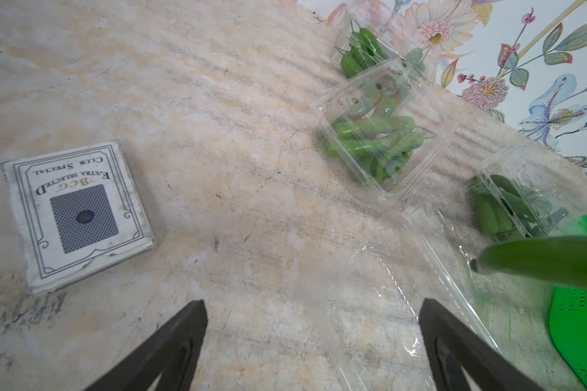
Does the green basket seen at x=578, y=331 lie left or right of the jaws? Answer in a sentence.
In this image, the green basket seen at x=578, y=331 sits on the gripper's right.

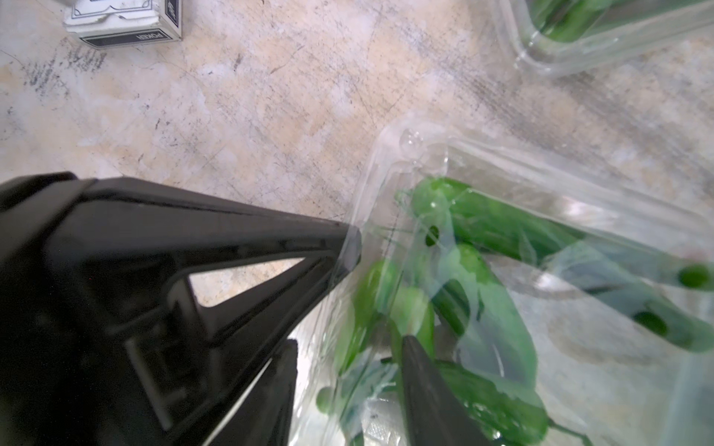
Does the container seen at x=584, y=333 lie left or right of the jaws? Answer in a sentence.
In this image, the container seen at x=584, y=333 sits on the gripper's right.

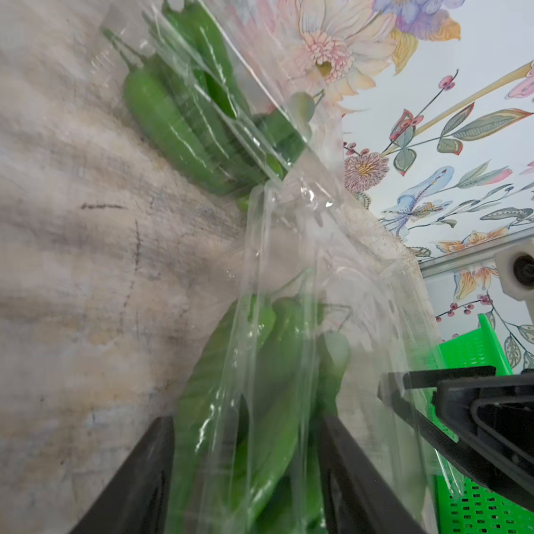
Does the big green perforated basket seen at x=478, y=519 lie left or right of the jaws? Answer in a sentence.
In this image, the big green perforated basket seen at x=478, y=519 sits on the gripper's right.

